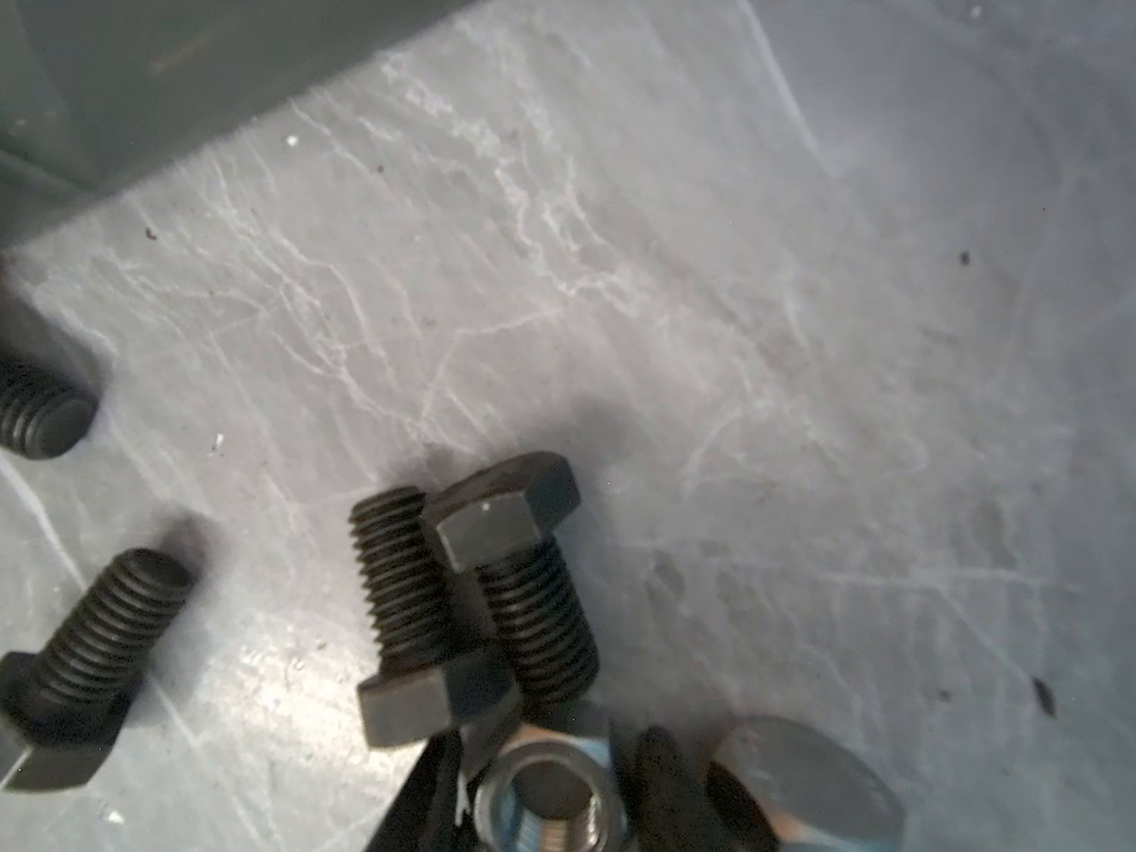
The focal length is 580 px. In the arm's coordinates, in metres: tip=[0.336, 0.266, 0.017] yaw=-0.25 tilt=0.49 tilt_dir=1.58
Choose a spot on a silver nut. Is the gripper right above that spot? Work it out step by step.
Silver nut: at (550, 826)
Spot straight below the gripper: (541, 760)
Offset right in the image ≈ 0.001 m
Offset up in the image ≈ -0.009 m
Image right, in the arm's axes = (cos(yaw), sin(yaw)) = (cos(-0.25), sin(-0.25)) = (0.969, -0.247)
Image up, in the arm's axes = (-sin(yaw), cos(yaw)) = (0.247, 0.969)
Move = offset right * image right + offset up * image up = 0.001 * (0.969, -0.247) + (-0.009) * (0.247, 0.969) = (-0.001, -0.009) m
Target = tip + move = (0.336, 0.266) + (-0.001, -0.009) = (0.335, 0.257) m
Length of the move = sqrt((-0.001)^2 + (-0.009)^2) = 0.009 m
Lined up (within 0.02 m)? 0.009 < 0.02, so yes
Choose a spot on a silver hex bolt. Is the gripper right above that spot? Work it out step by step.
Silver hex bolt: at (813, 824)
Spot straight below the gripper: (541, 760)
Offset right in the image ≈ 0.037 m
Offset up in the image ≈ 0.003 m
Image right, in the arm's axes = (cos(yaw), sin(yaw)) = (cos(-0.25), sin(-0.25)) = (0.969, -0.247)
Image up, in the arm's axes = (-sin(yaw), cos(yaw)) = (0.247, 0.969)
Move = offset right * image right + offset up * image up = 0.037 * (0.969, -0.247) + 0.003 * (0.247, 0.969) = (0.037, -0.006) m
Target = tip + move = (0.336, 0.266) + (0.037, -0.006) = (0.373, 0.260) m
Length of the move = sqrt(0.037^2 + (-0.006)^2) = 0.037 m
Lined up (within 0.02 m)? 0.037 >= 0.02, so no
